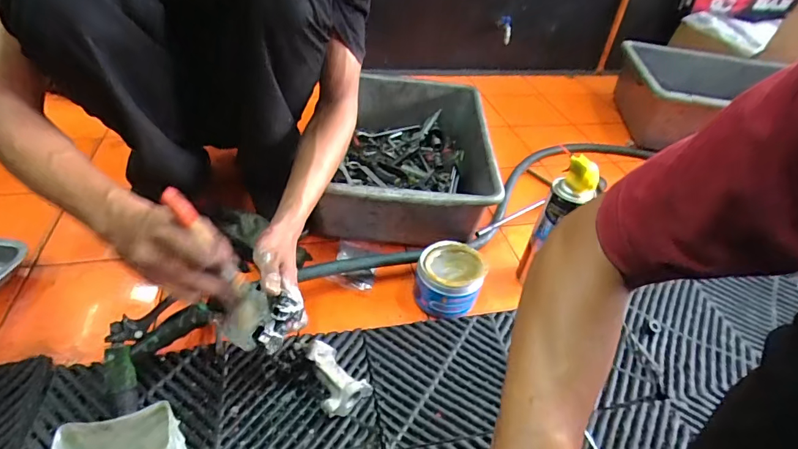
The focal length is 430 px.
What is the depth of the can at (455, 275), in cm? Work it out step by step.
Edge pixels: (450, 240), (450, 318)
Physical size ≈ 12.3 cm
Apparent size = 318 - 240 = 78 px
Distance = focal length · physical size / apparent size = 430 · 12.3 / 78 = 67.8 cm
